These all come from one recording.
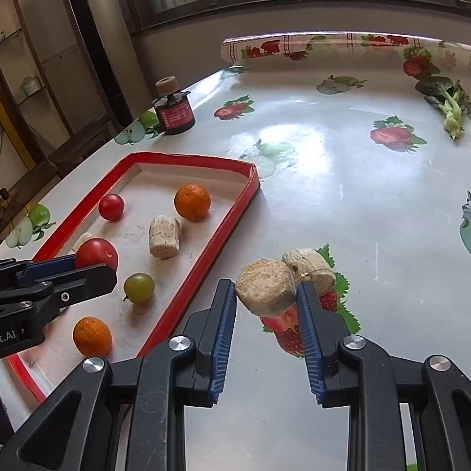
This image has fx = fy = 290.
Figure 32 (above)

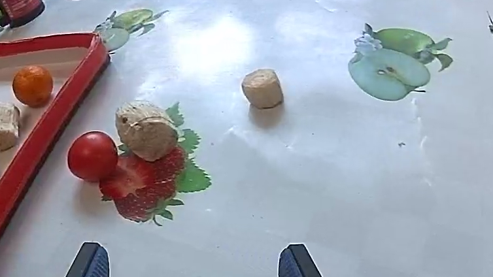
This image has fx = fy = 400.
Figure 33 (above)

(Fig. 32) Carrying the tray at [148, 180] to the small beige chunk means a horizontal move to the right in the frame.
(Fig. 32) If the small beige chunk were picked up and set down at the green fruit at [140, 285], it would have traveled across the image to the left.
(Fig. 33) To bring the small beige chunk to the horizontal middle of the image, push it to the right.
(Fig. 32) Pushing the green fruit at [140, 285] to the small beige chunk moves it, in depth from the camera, closer
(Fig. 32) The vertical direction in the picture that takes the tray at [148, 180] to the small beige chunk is down.
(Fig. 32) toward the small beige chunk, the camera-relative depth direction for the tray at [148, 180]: closer
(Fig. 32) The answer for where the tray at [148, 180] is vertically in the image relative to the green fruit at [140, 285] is up.
